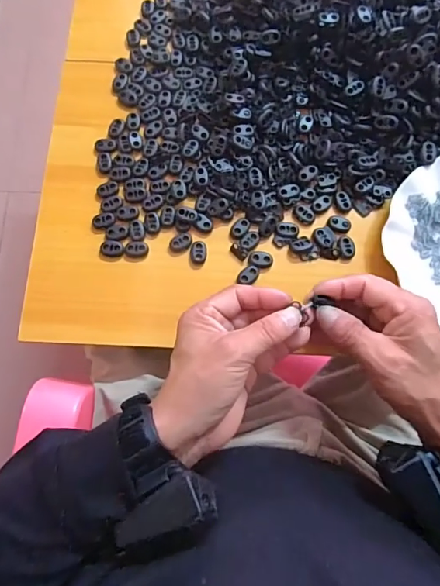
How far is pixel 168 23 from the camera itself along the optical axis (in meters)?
0.458

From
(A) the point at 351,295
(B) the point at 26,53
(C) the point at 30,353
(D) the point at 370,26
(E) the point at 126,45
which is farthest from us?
(B) the point at 26,53

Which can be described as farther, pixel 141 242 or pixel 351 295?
pixel 141 242

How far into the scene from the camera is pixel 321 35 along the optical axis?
16.44 inches

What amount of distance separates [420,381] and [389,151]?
220mm

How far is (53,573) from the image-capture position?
29.5 cm

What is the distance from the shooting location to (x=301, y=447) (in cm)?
40.2

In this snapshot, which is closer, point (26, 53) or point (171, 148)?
point (171, 148)

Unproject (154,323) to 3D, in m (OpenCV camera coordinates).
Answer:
(-0.060, 0.027, 0.407)

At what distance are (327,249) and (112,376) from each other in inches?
9.13

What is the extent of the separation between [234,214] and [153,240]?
0.081 m

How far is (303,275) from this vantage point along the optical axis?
0.411 meters

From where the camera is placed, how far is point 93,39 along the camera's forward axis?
0.448 metres

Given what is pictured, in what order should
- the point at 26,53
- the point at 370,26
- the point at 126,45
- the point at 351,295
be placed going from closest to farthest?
1. the point at 351,295
2. the point at 370,26
3. the point at 126,45
4. the point at 26,53

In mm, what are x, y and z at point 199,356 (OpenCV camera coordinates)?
(-15, 42, 309)

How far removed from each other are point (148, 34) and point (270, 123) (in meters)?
0.173

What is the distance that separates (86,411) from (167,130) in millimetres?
280

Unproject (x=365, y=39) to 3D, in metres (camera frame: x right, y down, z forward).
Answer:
(0.137, -0.241, 0.407)

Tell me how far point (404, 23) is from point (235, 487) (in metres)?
0.424

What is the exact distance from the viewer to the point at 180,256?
1.338 ft

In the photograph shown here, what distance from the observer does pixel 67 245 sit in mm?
400

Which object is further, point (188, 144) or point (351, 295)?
point (188, 144)

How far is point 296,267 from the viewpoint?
412 millimetres
